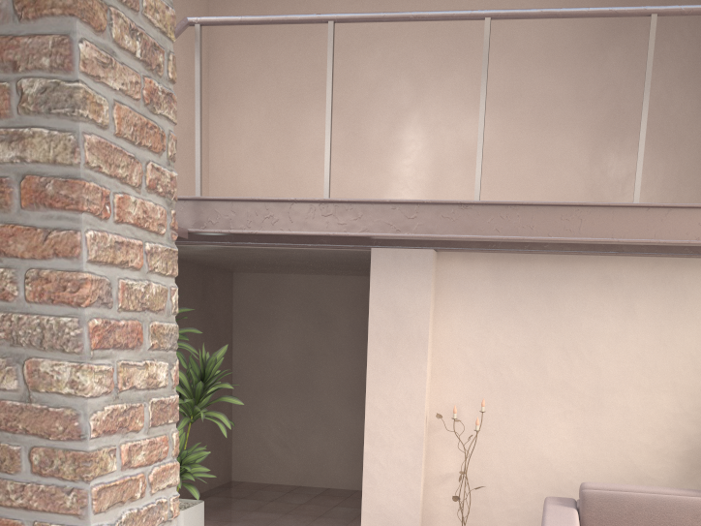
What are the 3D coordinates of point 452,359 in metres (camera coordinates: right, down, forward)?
(0.67, 0.62, 5.86)

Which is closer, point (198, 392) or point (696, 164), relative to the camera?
point (198, 392)

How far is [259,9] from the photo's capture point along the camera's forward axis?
8314 mm

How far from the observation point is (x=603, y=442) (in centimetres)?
558

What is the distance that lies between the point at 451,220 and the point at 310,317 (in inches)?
141

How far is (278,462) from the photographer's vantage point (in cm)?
856

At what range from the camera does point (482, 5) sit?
25.8 ft

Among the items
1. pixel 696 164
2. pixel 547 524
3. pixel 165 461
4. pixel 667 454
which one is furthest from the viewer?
pixel 696 164

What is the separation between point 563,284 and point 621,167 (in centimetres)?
213

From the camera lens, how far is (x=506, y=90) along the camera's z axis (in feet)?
25.5

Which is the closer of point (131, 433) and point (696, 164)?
point (131, 433)

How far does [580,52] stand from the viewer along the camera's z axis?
7.66 m

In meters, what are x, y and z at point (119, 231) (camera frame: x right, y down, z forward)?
(-0.44, -0.05, 1.79)

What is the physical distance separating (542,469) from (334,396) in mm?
3176

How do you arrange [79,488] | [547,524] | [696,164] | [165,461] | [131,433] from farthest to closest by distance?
[696,164] → [547,524] → [165,461] → [131,433] → [79,488]

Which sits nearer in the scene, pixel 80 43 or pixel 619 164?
pixel 80 43

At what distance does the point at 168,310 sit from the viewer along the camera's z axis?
198 centimetres

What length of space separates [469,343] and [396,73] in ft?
9.72

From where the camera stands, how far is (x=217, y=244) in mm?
6252

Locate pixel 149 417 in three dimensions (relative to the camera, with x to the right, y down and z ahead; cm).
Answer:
(-42, 32, 185)

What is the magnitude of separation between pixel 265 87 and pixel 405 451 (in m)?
3.81

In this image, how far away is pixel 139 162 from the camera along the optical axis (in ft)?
6.13

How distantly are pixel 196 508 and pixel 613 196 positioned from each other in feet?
13.7
